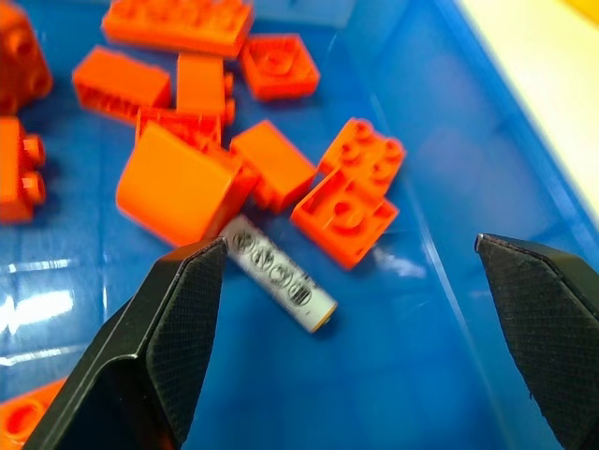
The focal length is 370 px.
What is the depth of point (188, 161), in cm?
11.2
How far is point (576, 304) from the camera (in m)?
0.065
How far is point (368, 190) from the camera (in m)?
0.150
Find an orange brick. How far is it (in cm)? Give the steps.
Position in the image: (115, 84)
Edge pixels: (110, 116), (132, 59)
Size in the image = √((132 − 110)² + (116 − 59)²) = 61 px
True size ≈ 2.5 cm
Distance from the camera = focal length × true size / size in the image = 370 × 2.5 / 61 = 15.2 cm
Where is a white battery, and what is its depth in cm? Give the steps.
Position in the image: (253, 250)
Edge pixels: (226, 226), (327, 321)
Size in the image = √((327 − 226)² + (321 − 226)²) = 139 px
True size ≈ 4.8 cm
Distance from the camera = focal length × true size / size in the image = 370 × 4.8 / 139 = 12.8 cm
